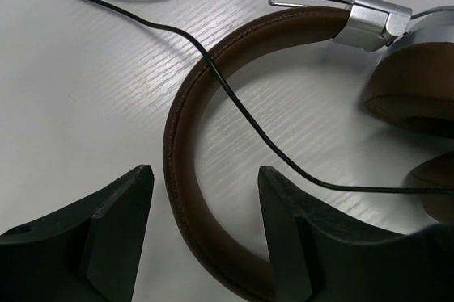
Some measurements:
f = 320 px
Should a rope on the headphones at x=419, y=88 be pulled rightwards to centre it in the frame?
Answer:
no
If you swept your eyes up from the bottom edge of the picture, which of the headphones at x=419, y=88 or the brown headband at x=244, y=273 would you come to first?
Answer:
the brown headband
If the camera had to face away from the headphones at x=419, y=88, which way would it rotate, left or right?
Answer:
left
